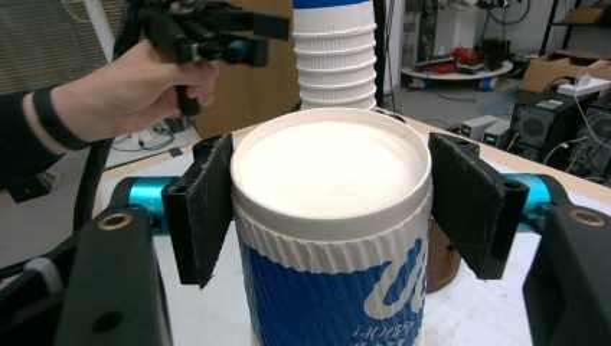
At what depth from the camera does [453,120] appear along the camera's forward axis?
2139mm

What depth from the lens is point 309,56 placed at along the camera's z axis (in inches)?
11.25

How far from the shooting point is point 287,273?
8.2cm

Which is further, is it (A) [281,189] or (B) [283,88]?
(B) [283,88]

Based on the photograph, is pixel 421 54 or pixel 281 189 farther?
pixel 421 54

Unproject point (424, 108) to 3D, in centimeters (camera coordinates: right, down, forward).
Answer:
(90.3, -48.4, 237.8)

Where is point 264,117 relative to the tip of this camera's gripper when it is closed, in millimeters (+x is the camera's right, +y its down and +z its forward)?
(-273, -360, 1908)

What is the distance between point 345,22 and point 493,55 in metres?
3.058

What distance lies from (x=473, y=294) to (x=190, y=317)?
246mm

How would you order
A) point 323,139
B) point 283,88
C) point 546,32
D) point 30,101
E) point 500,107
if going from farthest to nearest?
point 546,32 → point 500,107 → point 283,88 → point 30,101 → point 323,139

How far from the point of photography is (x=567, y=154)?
4.674 ft

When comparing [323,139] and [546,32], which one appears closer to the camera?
[323,139]

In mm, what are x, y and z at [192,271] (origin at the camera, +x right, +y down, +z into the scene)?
(-28, 25, 78)

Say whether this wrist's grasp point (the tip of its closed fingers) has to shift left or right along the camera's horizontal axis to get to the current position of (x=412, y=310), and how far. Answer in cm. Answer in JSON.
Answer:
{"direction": "right", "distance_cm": 2.3}

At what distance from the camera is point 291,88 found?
6.597ft

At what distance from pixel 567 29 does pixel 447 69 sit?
3.354 ft

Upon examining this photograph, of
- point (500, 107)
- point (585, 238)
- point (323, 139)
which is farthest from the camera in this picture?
point (500, 107)

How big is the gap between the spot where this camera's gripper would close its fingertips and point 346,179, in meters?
0.024

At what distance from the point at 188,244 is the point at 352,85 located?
0.245 meters

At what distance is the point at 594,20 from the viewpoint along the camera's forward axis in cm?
226.4

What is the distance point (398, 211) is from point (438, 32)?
3216mm

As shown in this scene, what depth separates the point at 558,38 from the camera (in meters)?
2.637

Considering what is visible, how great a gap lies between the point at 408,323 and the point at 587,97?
1.817 metres

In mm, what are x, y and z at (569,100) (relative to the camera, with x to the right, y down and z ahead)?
(1141, -312, 1342)

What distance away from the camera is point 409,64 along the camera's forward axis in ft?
9.312

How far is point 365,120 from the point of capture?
0.378ft

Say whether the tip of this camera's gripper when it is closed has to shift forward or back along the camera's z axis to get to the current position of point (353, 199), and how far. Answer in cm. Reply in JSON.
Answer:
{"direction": "back", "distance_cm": 3.0}
